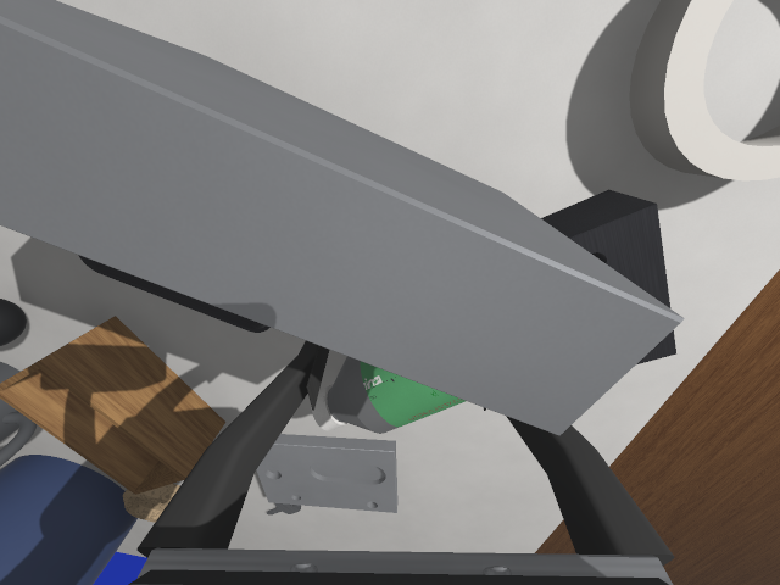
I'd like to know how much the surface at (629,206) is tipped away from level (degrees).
89
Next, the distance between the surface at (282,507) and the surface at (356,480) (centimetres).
11.8
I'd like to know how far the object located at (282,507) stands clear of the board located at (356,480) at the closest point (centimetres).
0.8
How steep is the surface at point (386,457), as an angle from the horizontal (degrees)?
1
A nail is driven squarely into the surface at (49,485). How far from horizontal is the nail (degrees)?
3
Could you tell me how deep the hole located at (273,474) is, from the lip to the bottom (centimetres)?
0.5
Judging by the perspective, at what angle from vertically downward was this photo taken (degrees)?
28
